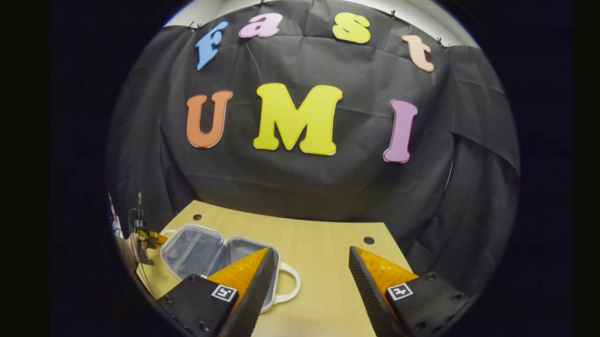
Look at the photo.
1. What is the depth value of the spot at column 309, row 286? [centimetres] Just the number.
46.1
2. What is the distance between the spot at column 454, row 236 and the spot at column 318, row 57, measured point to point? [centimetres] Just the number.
127.0
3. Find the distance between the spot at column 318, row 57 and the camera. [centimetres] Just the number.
63.9
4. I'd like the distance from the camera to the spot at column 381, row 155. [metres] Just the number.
0.713
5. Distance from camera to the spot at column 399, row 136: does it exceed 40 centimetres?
yes
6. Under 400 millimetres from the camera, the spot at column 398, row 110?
no
